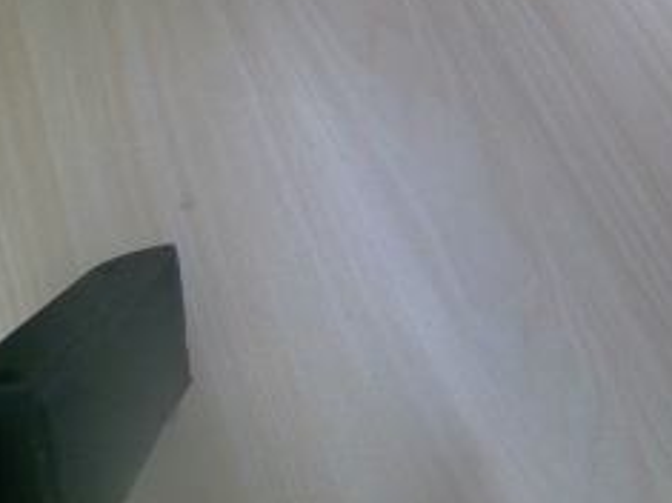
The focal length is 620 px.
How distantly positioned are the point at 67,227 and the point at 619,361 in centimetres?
19.6

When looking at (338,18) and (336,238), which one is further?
(338,18)

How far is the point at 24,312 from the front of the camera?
21.7 centimetres

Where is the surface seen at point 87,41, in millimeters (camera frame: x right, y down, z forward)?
(-101, -86, 262)

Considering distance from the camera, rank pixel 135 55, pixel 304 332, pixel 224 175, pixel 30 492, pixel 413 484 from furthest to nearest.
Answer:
pixel 135 55, pixel 224 175, pixel 304 332, pixel 413 484, pixel 30 492

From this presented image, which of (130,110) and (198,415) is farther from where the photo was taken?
(130,110)

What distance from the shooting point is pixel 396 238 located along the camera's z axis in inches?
8.66

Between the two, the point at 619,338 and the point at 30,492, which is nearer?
the point at 30,492

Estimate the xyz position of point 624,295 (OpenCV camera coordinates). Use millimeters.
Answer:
(100, 15, 207)

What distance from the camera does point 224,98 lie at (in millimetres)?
247

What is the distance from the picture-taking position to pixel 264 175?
233 millimetres

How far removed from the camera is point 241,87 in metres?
0.25

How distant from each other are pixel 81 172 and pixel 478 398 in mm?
164

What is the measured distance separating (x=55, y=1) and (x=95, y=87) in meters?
0.05

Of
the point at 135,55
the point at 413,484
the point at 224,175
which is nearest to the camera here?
the point at 413,484

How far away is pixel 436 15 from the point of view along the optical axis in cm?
25.9

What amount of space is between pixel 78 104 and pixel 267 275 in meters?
0.11

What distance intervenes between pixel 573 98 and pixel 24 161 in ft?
0.69

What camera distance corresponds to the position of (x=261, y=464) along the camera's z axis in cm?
19.4

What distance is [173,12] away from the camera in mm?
266

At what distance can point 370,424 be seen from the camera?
0.643ft

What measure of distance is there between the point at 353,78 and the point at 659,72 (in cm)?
12.6

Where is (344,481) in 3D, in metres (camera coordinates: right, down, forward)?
(0.003, 0.070, 0.190)
